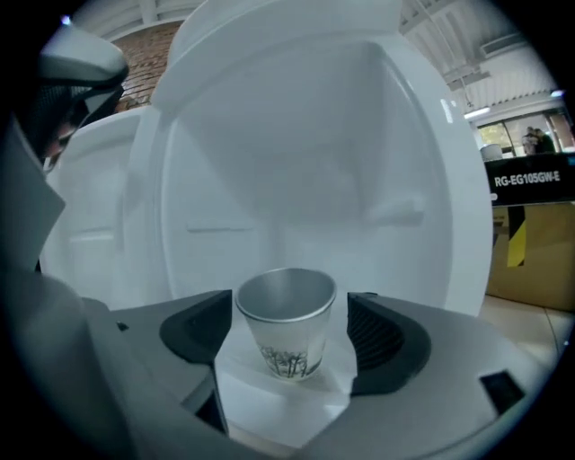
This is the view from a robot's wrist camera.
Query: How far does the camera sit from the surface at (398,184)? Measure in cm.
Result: 21.8 cm.
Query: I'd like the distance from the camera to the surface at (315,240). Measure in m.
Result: 0.324 m.
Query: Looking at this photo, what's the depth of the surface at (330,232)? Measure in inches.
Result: 12.2 in.
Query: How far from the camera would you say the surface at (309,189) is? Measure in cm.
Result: 32.1 cm.
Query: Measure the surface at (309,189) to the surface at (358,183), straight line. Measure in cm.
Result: 11.3 cm.
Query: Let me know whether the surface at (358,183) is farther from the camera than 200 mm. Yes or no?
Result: Yes.
